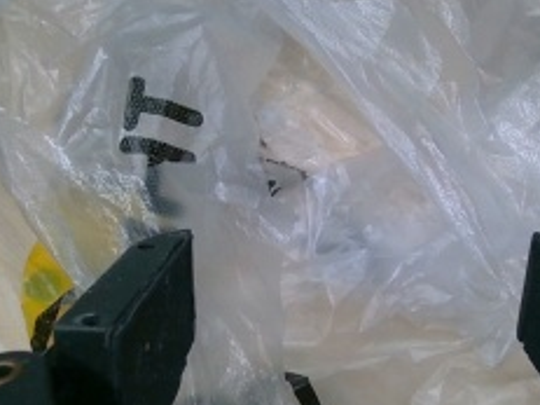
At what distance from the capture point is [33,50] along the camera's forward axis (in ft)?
0.64

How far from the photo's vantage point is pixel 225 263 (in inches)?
7.05

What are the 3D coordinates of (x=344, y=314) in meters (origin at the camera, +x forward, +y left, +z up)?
(0.166, -0.025, -0.037)

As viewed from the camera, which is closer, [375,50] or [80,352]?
[80,352]

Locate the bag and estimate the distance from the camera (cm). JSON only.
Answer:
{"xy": [421, 165], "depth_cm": 19.0}

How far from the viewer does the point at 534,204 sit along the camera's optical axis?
17.3cm

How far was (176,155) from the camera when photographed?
6.92 inches

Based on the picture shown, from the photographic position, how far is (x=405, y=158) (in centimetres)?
19.7

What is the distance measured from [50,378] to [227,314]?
0.11 m

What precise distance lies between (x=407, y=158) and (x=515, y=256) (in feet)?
0.18

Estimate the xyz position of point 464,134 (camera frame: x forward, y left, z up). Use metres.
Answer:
(0.193, -0.075, 0.026)

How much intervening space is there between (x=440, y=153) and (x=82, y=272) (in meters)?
0.13

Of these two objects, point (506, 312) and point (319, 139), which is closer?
point (506, 312)

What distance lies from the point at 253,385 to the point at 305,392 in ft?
0.06

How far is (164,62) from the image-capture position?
18.1 cm

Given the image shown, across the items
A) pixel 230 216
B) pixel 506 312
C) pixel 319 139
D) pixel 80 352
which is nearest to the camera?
pixel 80 352

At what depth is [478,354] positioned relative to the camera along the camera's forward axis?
161 millimetres

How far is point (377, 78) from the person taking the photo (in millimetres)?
201
